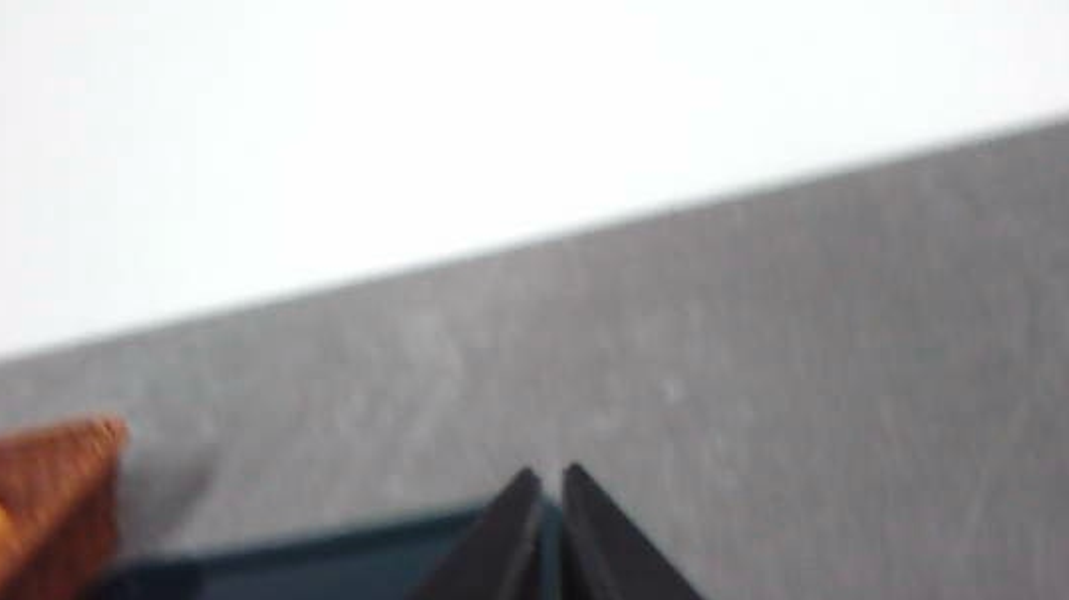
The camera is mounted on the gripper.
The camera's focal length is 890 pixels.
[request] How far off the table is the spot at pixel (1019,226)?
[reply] 0.0 cm.
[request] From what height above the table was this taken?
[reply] 27.6 cm.
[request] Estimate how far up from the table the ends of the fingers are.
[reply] 20.0 cm.
